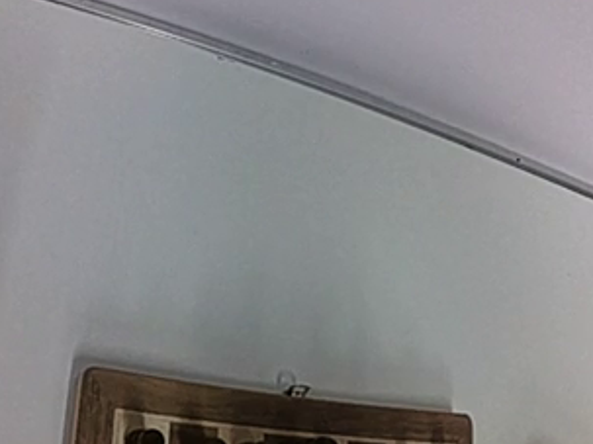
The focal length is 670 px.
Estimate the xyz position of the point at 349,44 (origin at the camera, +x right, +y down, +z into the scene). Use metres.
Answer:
(0.043, -0.147, 0.537)

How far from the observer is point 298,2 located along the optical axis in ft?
1.624

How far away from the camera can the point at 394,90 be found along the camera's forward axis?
594 millimetres

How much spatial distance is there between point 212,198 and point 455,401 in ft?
0.816

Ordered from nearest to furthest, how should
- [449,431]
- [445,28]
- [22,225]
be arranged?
1. [22,225]
2. [449,431]
3. [445,28]

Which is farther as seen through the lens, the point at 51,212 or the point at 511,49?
the point at 511,49

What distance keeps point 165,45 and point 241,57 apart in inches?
2.62

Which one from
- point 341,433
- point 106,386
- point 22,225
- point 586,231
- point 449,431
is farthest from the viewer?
point 586,231

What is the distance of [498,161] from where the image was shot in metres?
0.639

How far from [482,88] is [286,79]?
0.180 m

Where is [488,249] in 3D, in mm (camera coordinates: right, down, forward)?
(174, 25, 587)

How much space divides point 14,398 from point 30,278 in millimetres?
74

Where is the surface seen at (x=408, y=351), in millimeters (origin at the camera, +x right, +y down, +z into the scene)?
(86, 100, 505)

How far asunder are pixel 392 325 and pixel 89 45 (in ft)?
1.022

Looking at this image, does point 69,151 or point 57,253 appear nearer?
point 57,253

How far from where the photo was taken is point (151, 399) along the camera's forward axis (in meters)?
0.376

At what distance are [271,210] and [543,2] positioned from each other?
0.866ft

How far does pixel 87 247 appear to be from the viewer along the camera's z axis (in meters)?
0.413

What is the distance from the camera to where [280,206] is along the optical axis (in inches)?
19.54

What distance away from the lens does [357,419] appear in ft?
1.433

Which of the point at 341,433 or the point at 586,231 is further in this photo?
the point at 586,231

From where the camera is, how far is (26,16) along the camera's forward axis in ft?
1.467

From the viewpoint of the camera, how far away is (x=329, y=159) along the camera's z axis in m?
0.534
